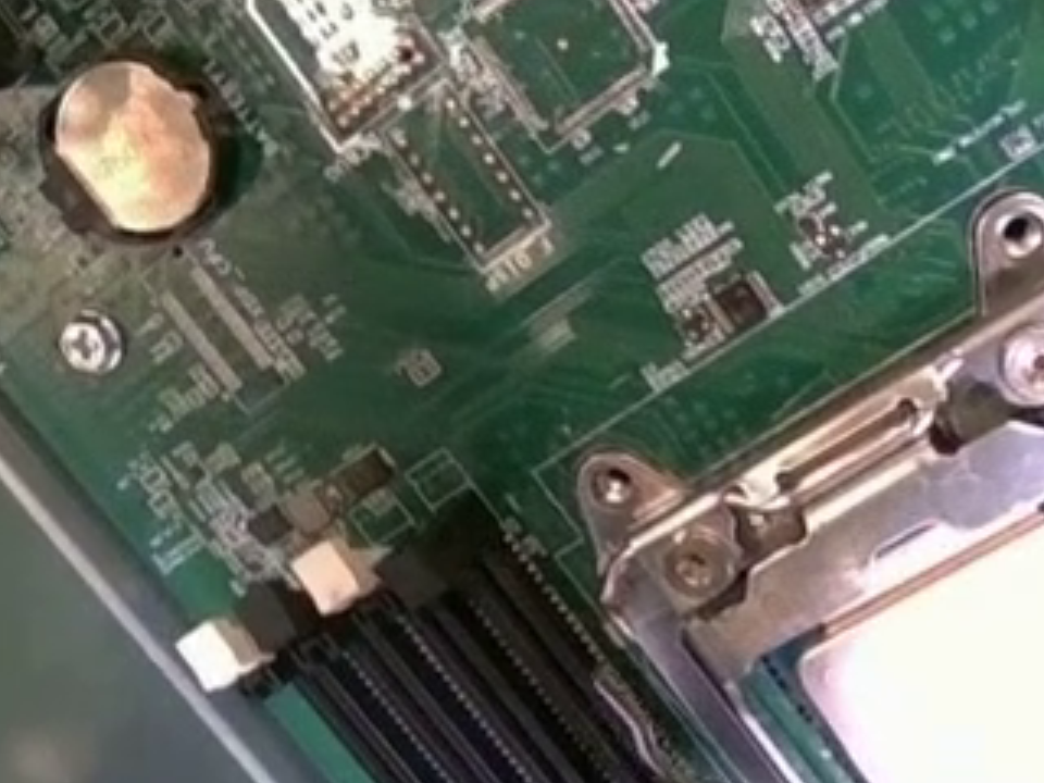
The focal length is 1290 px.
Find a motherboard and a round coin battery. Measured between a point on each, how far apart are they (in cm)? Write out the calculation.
Motherboard: at (559, 138), depth ≈ 14.8 cm
Round coin battery: at (125, 138), depth ≈ 15.1 cm
Offset in the image plane ≈ 5.1 cm
Depth offset = 15.1 − 14.8 = 0.3 cm
Distance = √(offset in the image plane² + depth offset²) = √(5.1² + 0.3²) = 5.1 cm
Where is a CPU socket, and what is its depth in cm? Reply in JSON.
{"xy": [1013, 415], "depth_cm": 14.5}
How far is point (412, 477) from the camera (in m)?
0.167
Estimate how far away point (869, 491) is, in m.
0.150
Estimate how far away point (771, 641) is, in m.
0.157
